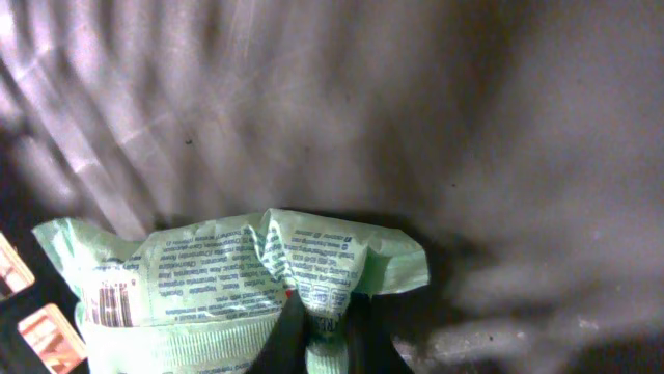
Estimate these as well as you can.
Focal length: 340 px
the spot at pixel (x=443, y=142) depth (from camera) (cm): 8.8
the spot at pixel (x=385, y=50) depth (from camera) (cm): 8.6
the spot at pixel (x=282, y=26) depth (from camera) (cm): 9.1
the spot at pixel (x=531, y=258) depth (from camera) (cm): 9.0
the spot at pixel (x=573, y=292) depth (from camera) (cm): 9.0
the spot at pixel (x=630, y=27) depth (from camera) (cm): 7.1
the spot at pixel (x=520, y=202) camera distance (cm): 8.7
distance from the spot at pixel (x=443, y=142) to the spot at pixel (x=282, y=26) (cm): 5.3
